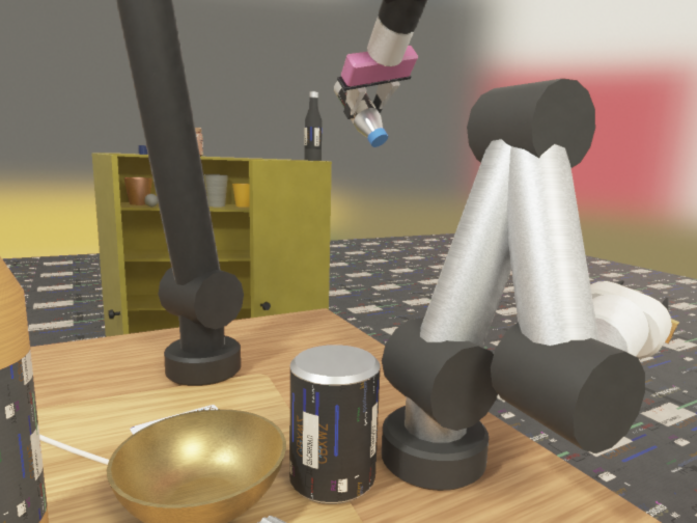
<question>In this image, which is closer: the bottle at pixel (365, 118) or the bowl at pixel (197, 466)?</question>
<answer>bowl</answer>
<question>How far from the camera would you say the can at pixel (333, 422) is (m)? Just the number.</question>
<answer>0.385</answer>
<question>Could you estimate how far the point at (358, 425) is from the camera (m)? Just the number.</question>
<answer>0.391</answer>
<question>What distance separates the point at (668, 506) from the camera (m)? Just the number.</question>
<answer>1.303</answer>
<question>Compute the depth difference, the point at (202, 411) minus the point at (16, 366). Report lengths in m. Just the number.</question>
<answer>0.154</answer>
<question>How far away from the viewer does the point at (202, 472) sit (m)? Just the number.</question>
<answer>0.436</answer>
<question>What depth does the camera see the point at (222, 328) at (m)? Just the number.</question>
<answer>0.630</answer>
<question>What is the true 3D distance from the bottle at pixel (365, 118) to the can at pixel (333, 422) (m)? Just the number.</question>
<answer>0.523</answer>
